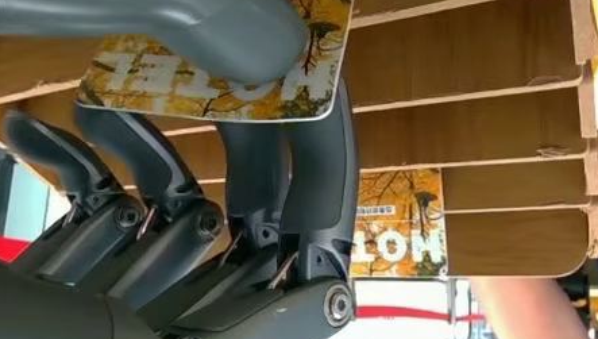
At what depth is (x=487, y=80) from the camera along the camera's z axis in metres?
0.15

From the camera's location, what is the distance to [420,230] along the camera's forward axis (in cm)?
19.3

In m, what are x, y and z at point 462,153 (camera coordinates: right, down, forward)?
(0.047, -0.005, 0.170)

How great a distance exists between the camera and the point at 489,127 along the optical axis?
0.17 meters

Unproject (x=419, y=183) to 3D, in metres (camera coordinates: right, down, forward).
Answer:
(0.040, 0.005, 0.193)

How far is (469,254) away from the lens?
0.677 ft

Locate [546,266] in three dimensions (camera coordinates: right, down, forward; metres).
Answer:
(0.083, 0.033, 0.195)

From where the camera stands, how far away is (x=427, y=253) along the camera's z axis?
0.19m

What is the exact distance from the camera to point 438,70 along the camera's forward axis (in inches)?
6.08

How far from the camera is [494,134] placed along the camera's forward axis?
0.548 feet

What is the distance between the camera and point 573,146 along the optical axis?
15.5 cm

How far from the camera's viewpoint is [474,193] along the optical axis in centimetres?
18.9
